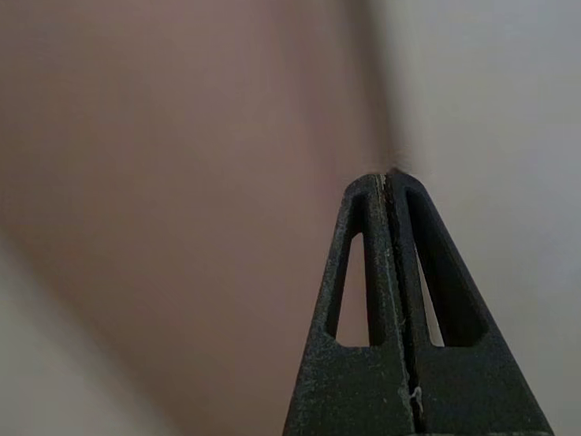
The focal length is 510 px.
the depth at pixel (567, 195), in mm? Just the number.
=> 471
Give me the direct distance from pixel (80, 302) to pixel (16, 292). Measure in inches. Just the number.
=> 5.1
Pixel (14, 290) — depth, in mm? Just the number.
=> 385
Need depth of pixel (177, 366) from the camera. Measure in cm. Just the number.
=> 58.8
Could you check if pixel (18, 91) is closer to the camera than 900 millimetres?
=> Yes
